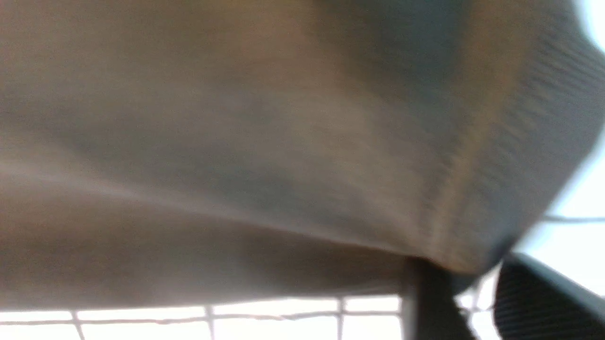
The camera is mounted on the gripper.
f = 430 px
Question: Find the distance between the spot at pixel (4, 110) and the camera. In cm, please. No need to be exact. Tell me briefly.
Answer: Approximately 10 centimetres.

